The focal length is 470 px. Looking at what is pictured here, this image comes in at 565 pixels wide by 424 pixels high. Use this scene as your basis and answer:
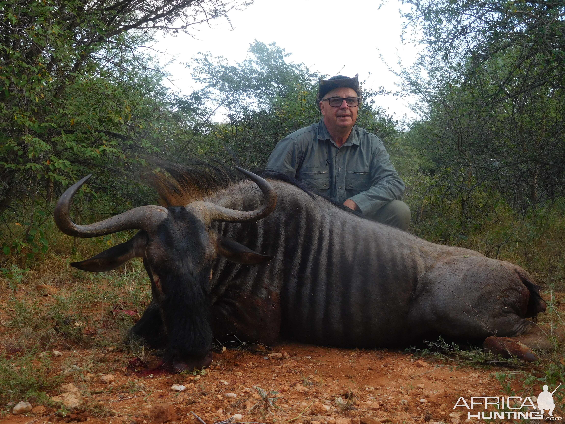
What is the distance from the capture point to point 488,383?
2.58 metres

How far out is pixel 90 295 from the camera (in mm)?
4285

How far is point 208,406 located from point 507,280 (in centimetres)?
226

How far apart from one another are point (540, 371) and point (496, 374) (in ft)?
1.17

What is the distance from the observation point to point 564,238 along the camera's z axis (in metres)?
5.57

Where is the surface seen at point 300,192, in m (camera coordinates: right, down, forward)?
(0.14, -0.15, 3.74)

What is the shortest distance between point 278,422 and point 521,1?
16.7ft

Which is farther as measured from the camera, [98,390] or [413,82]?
[413,82]

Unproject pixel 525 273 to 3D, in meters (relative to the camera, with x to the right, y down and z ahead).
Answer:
(1.84, 0.46, 3.57)

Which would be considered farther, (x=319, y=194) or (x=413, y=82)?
(x=413, y=82)

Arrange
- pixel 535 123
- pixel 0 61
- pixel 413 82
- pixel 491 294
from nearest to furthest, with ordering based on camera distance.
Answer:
pixel 491 294 → pixel 0 61 → pixel 535 123 → pixel 413 82

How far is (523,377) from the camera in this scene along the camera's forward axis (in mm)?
2611

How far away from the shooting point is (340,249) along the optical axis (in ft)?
11.7

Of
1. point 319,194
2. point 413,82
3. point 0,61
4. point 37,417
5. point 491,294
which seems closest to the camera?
point 37,417

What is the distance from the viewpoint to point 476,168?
6781mm

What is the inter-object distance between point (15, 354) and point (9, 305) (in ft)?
3.95

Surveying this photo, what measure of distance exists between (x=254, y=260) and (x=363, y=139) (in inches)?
97.3

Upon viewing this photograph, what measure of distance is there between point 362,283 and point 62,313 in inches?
94.3

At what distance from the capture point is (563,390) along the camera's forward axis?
7.52ft

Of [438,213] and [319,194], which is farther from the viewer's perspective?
[438,213]

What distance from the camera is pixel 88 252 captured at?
18.2 feet

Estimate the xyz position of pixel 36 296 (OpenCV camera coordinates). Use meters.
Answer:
(-2.31, 0.79, 4.44)

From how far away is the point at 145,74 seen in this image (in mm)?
6852
